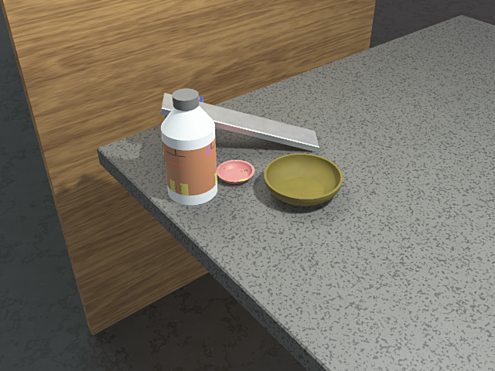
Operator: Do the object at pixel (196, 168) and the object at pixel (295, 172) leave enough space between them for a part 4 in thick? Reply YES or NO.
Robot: NO.
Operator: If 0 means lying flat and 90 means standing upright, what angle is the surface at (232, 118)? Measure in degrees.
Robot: 17
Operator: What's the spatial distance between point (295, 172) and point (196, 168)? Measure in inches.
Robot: 6
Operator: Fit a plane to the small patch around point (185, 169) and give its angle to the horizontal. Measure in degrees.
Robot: 90
